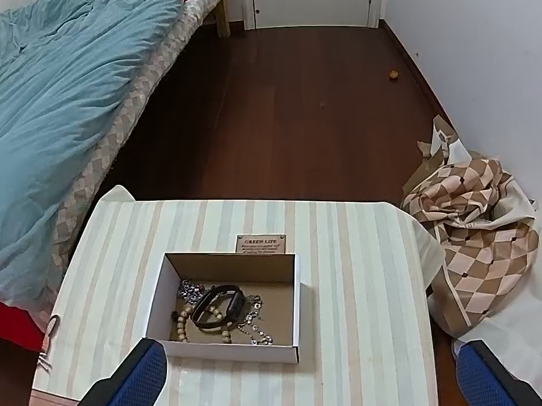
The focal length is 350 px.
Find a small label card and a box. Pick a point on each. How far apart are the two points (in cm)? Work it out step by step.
Small label card: at (273, 242), depth ≈ 52.5 cm
Box: at (267, 275), depth ≈ 46.8 cm
Gap across the image ≈ 4.5 cm
Depth gap = 52.5 - 46.8 = 5.7 cm
Total distance = sqrt(gap across the image^2 + depth gap^2) = sqrt(4.5^2 + 5.7^2) = 7.3 cm
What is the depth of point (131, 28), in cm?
81.8
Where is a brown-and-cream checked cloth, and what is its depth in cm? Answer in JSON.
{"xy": [472, 206], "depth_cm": 81.1}
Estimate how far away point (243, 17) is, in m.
2.024
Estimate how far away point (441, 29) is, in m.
1.254
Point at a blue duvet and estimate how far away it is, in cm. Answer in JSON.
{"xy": [30, 93], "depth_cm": 61.6}
